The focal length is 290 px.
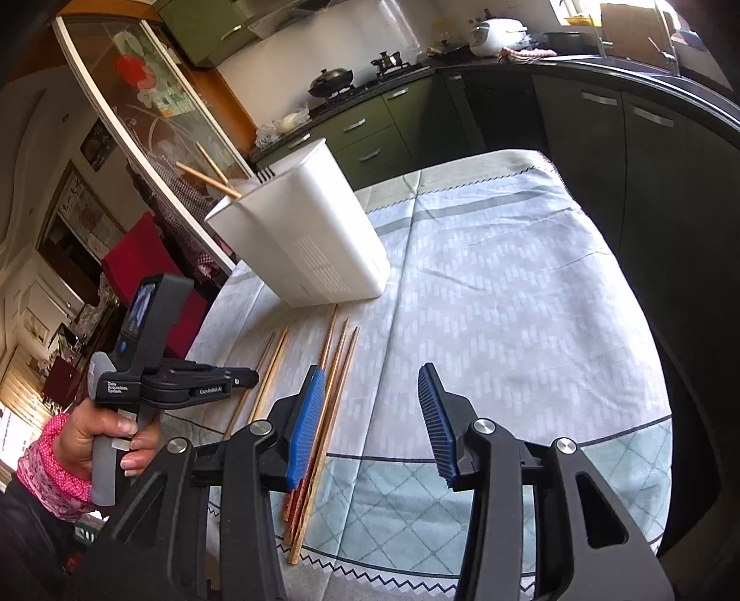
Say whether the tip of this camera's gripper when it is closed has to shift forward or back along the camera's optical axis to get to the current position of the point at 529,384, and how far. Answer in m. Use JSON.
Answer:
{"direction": "forward", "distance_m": 0.039}

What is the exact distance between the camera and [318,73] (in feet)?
5.078

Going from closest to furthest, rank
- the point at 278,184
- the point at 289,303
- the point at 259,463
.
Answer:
the point at 259,463
the point at 278,184
the point at 289,303

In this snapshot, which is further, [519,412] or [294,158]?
[294,158]

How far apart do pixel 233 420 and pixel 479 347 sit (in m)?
0.261

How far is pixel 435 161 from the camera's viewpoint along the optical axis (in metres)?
1.663

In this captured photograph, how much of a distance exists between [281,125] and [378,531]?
200.3 centimetres

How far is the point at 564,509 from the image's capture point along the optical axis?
44 mm

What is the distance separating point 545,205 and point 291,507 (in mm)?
385

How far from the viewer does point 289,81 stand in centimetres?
155.4

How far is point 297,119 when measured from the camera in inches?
60.82

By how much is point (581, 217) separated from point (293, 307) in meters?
0.350

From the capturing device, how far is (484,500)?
0.050 meters

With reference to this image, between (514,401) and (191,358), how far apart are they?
465mm

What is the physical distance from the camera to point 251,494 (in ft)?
0.175

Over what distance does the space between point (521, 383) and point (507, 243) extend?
147 mm

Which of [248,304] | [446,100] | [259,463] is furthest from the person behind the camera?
[446,100]

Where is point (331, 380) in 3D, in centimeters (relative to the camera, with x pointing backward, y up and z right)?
(-24.8, -6.7, -3.2)

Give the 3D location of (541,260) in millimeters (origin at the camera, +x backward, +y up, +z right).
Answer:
(-224, 41, 159)

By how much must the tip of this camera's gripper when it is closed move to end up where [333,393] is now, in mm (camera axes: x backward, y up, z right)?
(-112, -41, -31)

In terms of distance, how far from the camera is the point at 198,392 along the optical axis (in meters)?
0.188

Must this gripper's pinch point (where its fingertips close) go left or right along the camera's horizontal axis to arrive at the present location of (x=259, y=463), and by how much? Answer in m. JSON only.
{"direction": "left", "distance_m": 0.032}

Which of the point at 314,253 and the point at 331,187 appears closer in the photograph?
the point at 331,187

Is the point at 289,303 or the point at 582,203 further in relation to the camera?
the point at 582,203

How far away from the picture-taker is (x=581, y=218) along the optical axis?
0.222 m

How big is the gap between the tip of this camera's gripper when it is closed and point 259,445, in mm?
66

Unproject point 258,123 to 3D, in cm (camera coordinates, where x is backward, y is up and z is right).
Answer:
(-174.3, 139.0, -83.3)
